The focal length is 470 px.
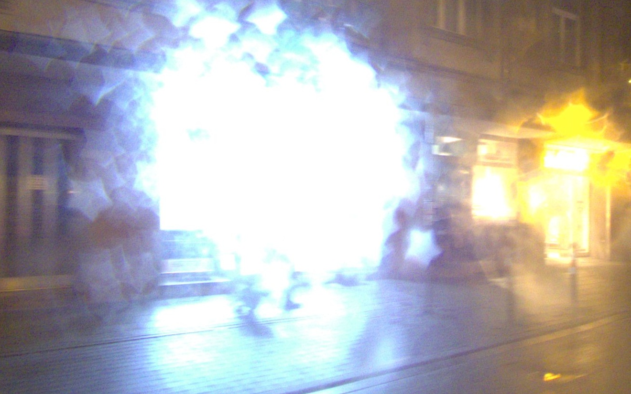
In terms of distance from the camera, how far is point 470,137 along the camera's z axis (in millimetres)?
10452

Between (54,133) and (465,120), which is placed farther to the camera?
(465,120)

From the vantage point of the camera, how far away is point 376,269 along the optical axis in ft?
29.8

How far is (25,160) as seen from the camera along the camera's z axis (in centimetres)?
656

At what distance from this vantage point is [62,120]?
254 inches

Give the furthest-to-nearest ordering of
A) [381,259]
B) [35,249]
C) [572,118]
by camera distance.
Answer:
1. [572,118]
2. [381,259]
3. [35,249]

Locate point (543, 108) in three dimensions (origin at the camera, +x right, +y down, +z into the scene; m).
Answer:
(5.81, -2.16, 12.03)

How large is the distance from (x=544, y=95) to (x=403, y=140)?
5019 mm

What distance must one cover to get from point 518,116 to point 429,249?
4653 mm

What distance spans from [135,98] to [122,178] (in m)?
1.15

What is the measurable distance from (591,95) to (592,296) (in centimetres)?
799

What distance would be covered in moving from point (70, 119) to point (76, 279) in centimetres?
221

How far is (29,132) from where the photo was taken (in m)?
6.56

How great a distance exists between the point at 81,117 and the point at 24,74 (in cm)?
83

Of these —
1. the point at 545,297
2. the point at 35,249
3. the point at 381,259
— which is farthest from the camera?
the point at 381,259

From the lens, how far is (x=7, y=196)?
255 inches

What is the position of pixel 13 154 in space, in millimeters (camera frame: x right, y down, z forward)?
(-4181, -565, 6496)

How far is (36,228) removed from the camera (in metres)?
6.62

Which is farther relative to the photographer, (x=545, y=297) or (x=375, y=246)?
(x=375, y=246)

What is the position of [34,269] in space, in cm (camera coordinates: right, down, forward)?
(-396, 98, 660)

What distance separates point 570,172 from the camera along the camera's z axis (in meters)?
13.4

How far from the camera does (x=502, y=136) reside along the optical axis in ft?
36.3

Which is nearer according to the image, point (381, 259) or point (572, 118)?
point (381, 259)
